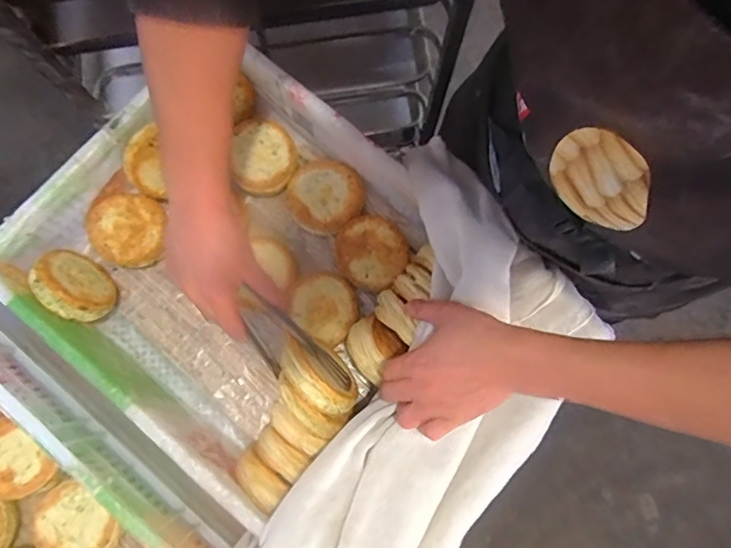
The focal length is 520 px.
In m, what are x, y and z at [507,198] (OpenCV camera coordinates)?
(0.148, -0.079, 0.537)

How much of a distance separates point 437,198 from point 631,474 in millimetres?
1292

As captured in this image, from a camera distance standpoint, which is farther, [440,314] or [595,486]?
[595,486]

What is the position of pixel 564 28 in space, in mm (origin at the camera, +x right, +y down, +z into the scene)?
(108, -134, 281)

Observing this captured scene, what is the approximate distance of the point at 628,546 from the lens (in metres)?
1.407

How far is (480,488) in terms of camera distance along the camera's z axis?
541mm

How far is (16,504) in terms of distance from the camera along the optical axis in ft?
2.018

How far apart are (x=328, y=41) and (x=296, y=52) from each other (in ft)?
0.186

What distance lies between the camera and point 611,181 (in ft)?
1.146

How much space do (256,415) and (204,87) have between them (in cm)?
40.4

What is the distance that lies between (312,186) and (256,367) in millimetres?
251

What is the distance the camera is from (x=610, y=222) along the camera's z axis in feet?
1.208

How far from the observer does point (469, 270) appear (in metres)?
0.522

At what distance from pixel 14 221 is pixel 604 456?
4.948ft

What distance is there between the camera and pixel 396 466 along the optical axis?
0.528m

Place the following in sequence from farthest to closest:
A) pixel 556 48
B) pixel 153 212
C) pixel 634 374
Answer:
pixel 153 212
pixel 634 374
pixel 556 48

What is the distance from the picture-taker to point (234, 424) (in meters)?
0.660

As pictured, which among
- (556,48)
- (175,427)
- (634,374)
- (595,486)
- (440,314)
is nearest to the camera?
(556,48)

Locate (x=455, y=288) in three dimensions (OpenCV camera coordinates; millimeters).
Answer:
(92, 15, 531)

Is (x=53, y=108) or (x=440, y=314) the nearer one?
(x=440, y=314)

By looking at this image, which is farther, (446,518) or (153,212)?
(153,212)

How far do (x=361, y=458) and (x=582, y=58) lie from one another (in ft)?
1.348

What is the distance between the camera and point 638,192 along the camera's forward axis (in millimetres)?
334
